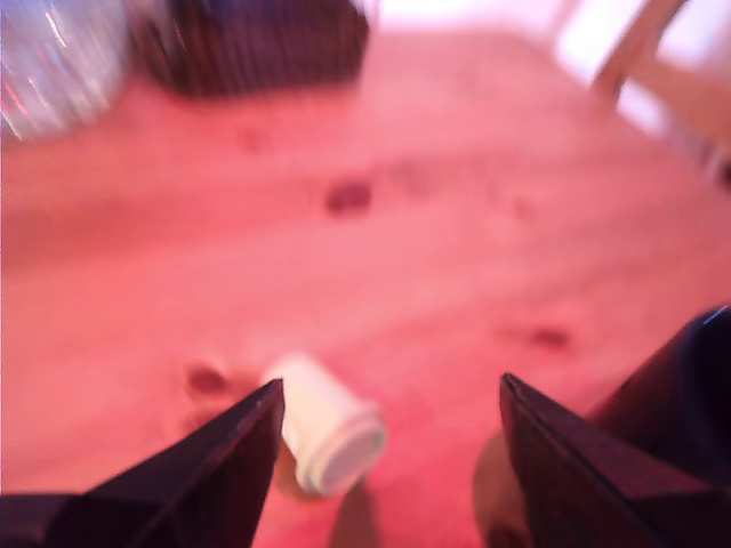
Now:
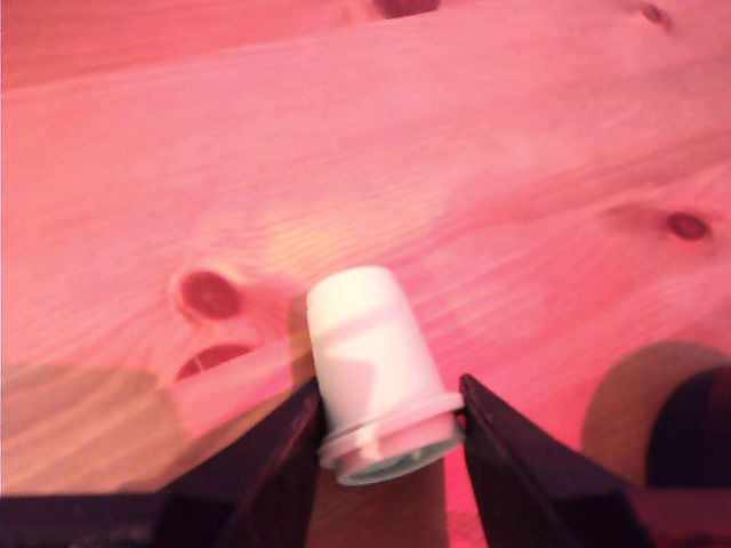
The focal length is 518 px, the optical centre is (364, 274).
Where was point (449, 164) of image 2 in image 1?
[373, 299]
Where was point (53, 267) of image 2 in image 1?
[101, 361]
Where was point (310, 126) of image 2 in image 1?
[278, 277]
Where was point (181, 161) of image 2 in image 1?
[191, 298]
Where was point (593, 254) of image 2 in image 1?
[479, 356]
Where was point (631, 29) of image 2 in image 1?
[501, 217]
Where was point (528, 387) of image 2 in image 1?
[432, 445]
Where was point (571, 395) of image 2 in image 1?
[465, 451]
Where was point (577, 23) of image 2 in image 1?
[463, 215]
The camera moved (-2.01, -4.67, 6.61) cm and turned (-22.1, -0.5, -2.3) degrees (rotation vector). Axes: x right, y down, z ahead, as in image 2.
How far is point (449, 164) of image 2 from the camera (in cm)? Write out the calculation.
Match in image 1: (373, 299)
Lens distortion: small
Without the rotation = (373, 299) rotated by (22.1, 0.5, 2.3) degrees = (381, 93)
Disparity in y = 93 − 164 = -71 px
Pixels from centre = 93 − 274 = -181 px
Depth = (focal length × move down − pixels from centre × move ahead) ÷ disparity = (518 × (-4.67) − (-181) × 6.61) ÷ (-71) = (-2419.06 − (-1196.41)) ÷ (-71) = -1222.65 ÷ (-71) = 17.2 cm
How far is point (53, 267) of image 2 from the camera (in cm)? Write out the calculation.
Match in image 1: (101, 361)
Lens distortion: small
Without the rotation = (101, 361) rotated by (22.1, 0.5, 2.3) degrees = (104, 148)
Disparity in y = 148 − 267 = -119 px
Pixels from centre = 148 − 274 = -126 px
Depth = (focal length × move down − pixels from centre × move ahead) ÷ disparity = (518 × (-4.67) − (-126) × 6.61) ÷ (-119) = (-2419.06 − (-832.86)) ÷ (-119) = -1586.2 ÷ (-119) = 13.3 cm
